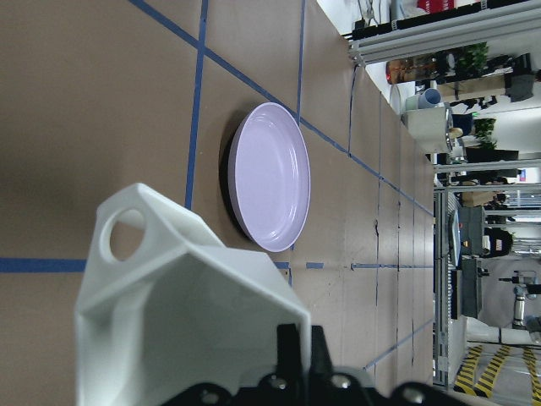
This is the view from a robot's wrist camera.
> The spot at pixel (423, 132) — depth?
approximately 150.7 cm
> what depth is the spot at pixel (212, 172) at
approximately 44.8 cm
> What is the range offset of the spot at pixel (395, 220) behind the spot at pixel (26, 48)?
approximately 92.8 cm
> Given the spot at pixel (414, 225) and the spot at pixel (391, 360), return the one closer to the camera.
the spot at pixel (391, 360)
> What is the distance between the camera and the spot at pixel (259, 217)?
approximately 52.1 cm
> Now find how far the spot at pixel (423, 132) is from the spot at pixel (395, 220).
approximately 49.0 cm
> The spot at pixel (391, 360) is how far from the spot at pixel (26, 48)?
approximately 115.4 cm
